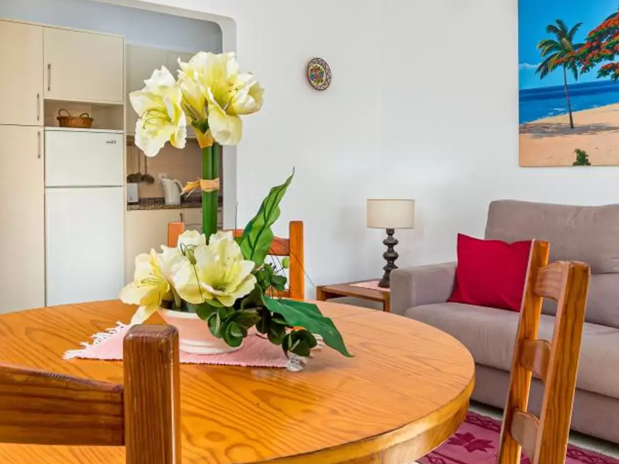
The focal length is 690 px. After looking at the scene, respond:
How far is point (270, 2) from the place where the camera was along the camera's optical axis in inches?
170

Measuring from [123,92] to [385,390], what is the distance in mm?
4411

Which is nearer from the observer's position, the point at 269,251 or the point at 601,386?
the point at 269,251

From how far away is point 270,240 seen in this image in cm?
136

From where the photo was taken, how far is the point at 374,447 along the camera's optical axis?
93cm

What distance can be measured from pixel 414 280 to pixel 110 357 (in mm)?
2435

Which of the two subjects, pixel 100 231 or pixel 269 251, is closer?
pixel 269 251

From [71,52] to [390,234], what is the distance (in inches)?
100.0

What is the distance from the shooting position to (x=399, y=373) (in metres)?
1.23

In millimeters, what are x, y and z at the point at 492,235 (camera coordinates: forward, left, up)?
(3801, -1024, -13)

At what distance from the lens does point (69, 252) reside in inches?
187

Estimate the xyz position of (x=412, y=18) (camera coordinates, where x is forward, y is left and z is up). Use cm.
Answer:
(469, -72, 149)

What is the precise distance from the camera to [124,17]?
5444mm

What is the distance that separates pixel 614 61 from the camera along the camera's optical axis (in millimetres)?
3550

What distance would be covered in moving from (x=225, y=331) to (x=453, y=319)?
2195 mm

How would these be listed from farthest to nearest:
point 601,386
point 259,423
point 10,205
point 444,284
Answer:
point 10,205, point 444,284, point 601,386, point 259,423

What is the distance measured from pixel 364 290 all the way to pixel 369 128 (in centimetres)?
134

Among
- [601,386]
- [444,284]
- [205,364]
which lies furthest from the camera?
[444,284]

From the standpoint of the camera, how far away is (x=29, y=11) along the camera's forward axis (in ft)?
16.0

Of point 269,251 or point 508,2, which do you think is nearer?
point 269,251

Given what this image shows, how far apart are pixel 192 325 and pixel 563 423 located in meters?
0.68

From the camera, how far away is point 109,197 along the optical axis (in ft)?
16.3

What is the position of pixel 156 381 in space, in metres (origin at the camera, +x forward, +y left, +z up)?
(0.54, 0.12, -0.11)
